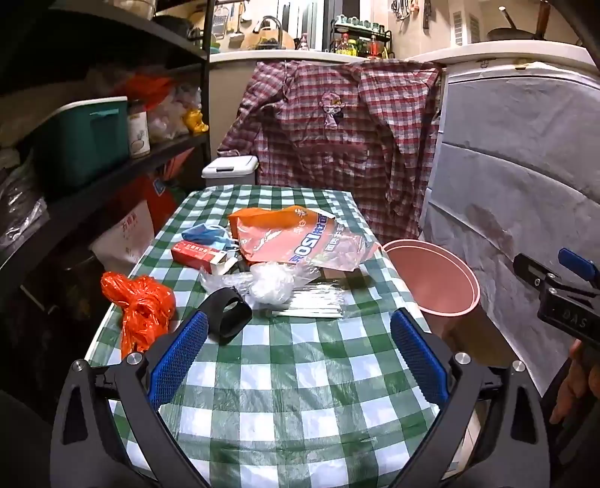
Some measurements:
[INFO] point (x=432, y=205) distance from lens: 620mm.
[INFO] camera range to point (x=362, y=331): 270mm.
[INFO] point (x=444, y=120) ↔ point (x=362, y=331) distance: 642mm.
